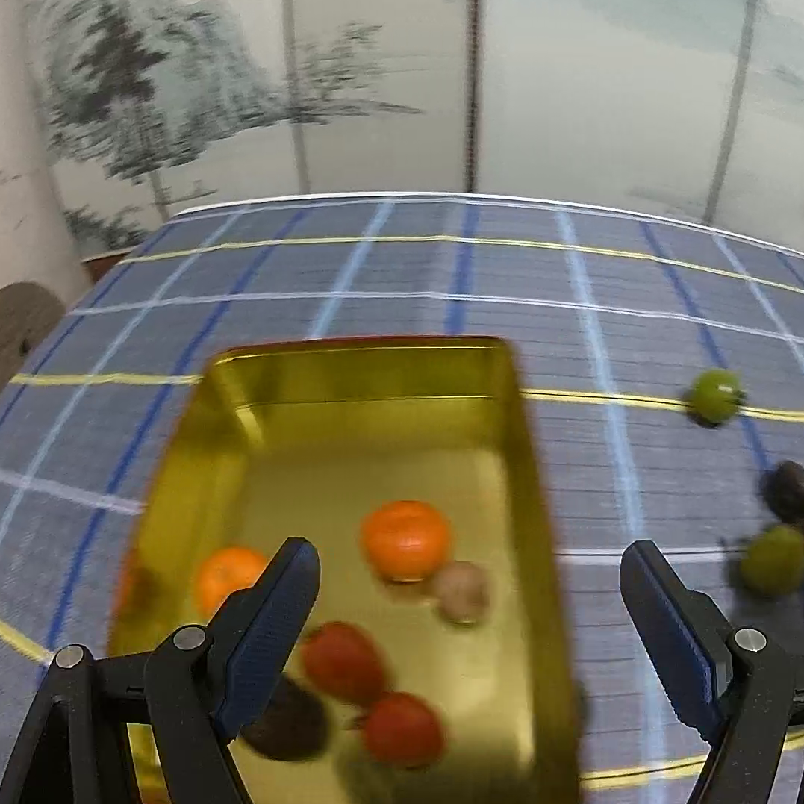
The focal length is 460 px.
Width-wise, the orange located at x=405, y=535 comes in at 3.8 cm.
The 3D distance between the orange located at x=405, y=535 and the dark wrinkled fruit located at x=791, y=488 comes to 21.1 cm.
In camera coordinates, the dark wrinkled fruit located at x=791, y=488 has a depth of 21.0 cm.
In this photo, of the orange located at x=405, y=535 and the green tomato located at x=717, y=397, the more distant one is the green tomato.
